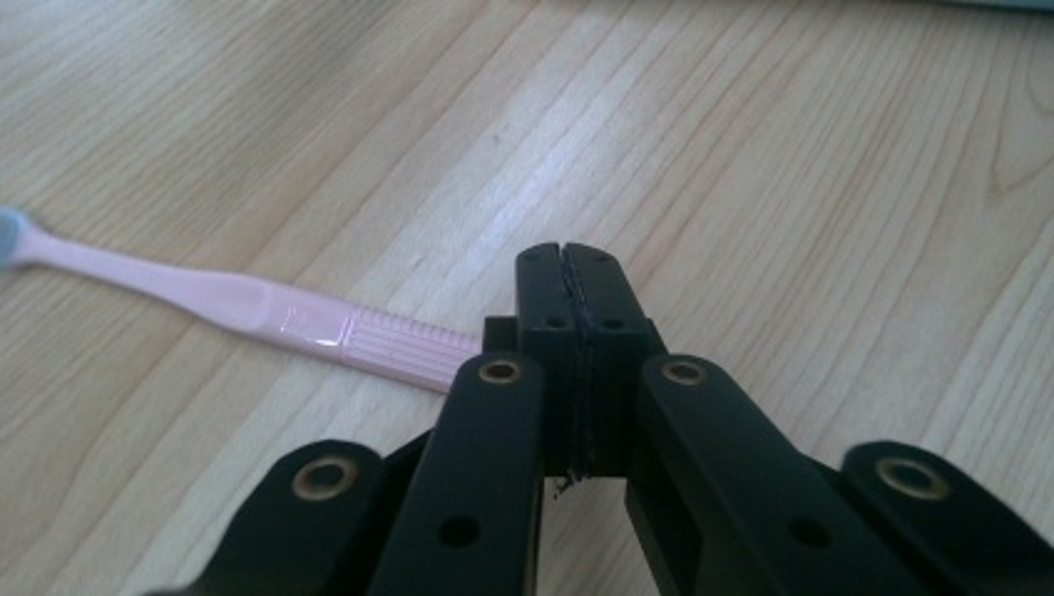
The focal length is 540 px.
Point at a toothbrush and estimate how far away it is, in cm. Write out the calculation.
Location: (416, 353)
Edge pixels: (226, 329), (241, 277)
Span in pixels = √((241 - 226)² + (329 - 277)²) = 54 px
Real span ≈ 1.2 cm
Distance = focal length · real span / span in pixels = 540 · 1.2 / 54 = 12.0 cm
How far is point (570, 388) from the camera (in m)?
0.082
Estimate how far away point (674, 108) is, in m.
0.135
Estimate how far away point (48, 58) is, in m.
0.132
